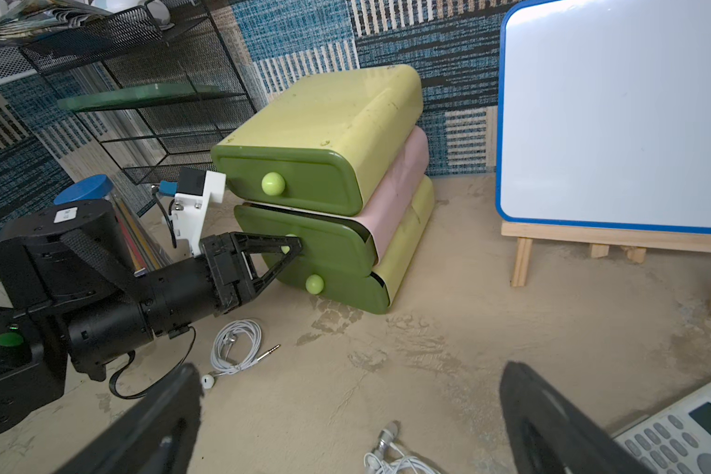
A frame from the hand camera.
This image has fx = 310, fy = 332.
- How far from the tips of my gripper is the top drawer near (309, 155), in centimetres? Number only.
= 22
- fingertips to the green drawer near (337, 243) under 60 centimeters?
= yes
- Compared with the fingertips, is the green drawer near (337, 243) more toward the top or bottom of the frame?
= top
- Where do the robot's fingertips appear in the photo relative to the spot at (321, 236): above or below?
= below
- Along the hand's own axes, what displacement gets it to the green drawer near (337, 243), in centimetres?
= left: 2, down: 11 and forward: 23
